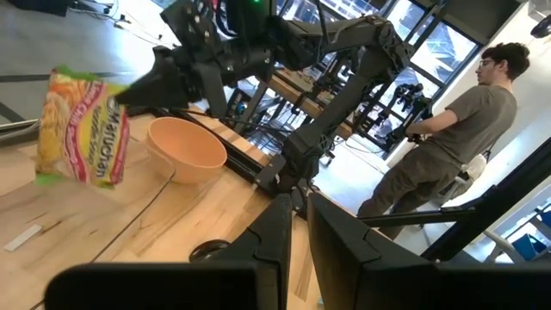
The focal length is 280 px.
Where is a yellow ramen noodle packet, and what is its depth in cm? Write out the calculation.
Position in the image: (83, 138)
Endpoints: (77, 180), (92, 75)
Apparent span = √((92 - 77)² + (180 - 75)²) = 106 px
Actual span ≈ 12.9 cm
Distance from the camera = focal length · actual span / apparent span = 280 · 12.9 / 106 = 34.1 cm
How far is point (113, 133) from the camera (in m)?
0.339
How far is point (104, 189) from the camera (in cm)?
42.0
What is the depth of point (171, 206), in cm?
46.7
